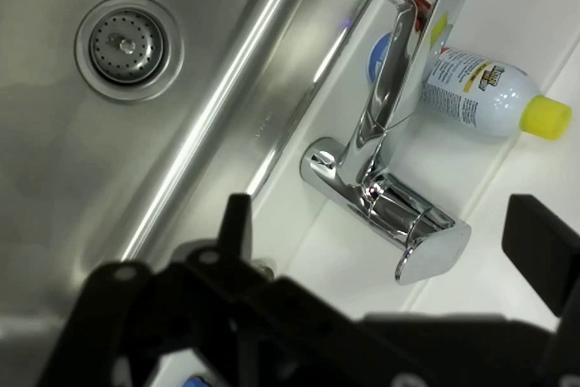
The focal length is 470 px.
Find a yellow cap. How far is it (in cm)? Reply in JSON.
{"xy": [548, 115], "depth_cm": 39.7}
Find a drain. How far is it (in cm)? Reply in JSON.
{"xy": [129, 43], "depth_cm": 52.2}
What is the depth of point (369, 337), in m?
0.079
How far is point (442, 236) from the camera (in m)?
0.376
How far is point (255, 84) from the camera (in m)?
0.537
